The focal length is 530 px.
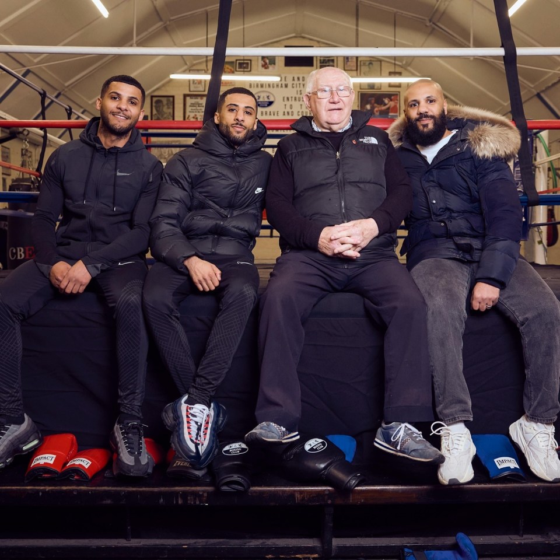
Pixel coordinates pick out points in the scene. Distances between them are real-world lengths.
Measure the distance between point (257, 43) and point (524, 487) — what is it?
1103cm

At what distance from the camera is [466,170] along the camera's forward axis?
2.12m

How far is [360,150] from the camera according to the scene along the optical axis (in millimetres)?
2105

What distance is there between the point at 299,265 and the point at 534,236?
3.44 meters

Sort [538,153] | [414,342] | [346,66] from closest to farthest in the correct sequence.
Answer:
1. [414,342]
2. [538,153]
3. [346,66]

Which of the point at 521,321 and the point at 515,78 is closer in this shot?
the point at 521,321

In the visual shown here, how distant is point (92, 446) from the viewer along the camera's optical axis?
6.38ft

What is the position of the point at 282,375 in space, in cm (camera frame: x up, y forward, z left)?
(-30, 168, -1)

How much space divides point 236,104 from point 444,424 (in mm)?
1471

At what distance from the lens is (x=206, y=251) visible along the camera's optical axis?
205 cm

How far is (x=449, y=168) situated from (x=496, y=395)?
90 cm

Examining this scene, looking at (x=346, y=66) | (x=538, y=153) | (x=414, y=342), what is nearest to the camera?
(x=414, y=342)

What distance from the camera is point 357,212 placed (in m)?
2.03

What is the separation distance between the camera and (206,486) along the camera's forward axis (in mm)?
1646

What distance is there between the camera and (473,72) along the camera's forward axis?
31.4 feet

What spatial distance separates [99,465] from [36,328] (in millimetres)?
562

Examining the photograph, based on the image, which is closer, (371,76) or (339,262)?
(339,262)

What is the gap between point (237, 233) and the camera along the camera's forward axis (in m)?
2.10

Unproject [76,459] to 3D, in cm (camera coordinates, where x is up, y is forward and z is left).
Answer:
(-59, 173, 66)

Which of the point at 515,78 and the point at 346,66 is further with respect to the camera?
the point at 346,66

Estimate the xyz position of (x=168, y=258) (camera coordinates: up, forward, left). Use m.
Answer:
(0.08, 1.91, 0.40)

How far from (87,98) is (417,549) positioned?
32.8 ft

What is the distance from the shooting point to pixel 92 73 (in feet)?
30.7
